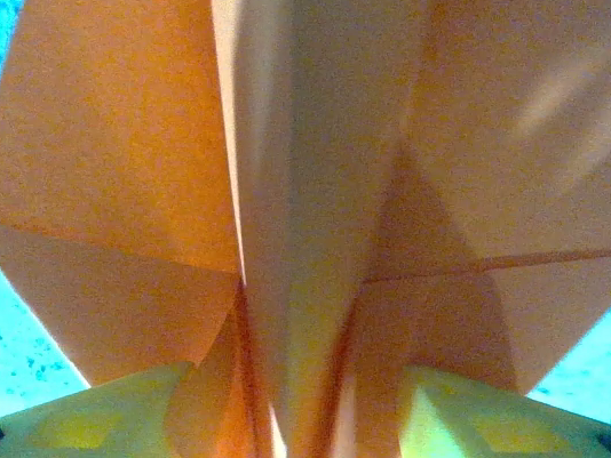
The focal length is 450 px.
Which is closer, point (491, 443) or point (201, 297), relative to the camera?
point (491, 443)

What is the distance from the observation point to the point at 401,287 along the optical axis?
9.5cm

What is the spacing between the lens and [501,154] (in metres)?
0.093

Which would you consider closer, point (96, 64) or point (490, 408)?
point (490, 408)

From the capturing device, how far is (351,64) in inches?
3.42

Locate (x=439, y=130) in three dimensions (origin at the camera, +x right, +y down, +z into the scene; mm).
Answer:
(28, -21, 95)

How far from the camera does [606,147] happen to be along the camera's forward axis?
0.296 feet

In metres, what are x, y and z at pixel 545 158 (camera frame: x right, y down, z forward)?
(0.049, -0.015, 0.092)

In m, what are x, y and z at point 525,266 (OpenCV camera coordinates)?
(0.044, 0.007, 0.089)

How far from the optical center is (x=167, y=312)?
0.097 meters

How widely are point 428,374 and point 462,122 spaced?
0.051 meters

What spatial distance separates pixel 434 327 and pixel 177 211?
0.060 meters

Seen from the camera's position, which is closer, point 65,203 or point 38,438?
point 38,438

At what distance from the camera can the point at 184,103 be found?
0.316 feet

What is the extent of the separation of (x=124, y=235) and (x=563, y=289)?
9.0 cm

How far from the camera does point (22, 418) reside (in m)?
0.066

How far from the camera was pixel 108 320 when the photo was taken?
0.309 feet

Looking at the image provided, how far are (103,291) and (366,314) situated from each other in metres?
0.057

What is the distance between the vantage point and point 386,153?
0.094 meters
